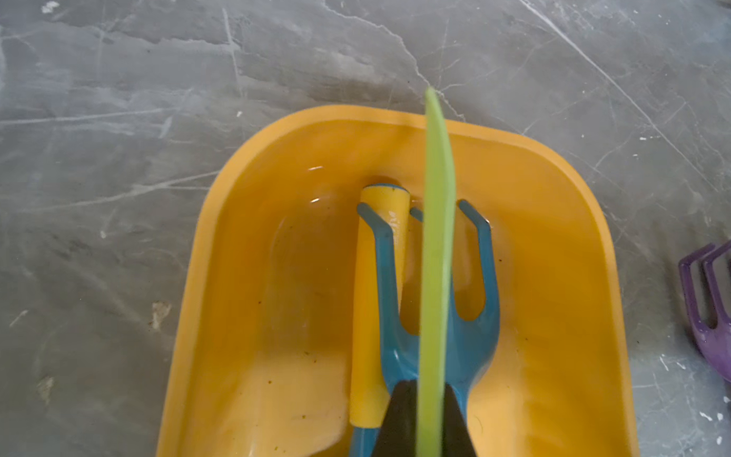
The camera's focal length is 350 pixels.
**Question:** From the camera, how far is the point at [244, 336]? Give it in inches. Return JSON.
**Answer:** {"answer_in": 6.7}

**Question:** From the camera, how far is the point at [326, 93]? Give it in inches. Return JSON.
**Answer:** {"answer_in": 8.1}

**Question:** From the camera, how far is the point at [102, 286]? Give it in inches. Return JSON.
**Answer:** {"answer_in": 6.8}

